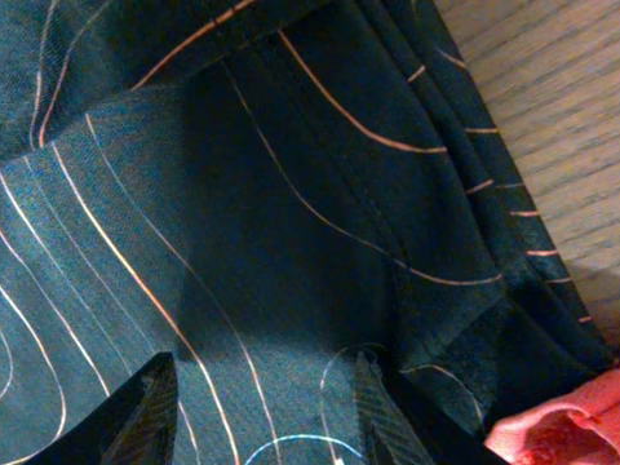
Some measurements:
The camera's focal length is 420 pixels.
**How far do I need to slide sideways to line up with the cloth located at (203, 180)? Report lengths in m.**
0.013 m left

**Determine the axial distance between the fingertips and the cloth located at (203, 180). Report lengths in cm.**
1.5 cm

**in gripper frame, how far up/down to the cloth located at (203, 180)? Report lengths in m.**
0.043 m up

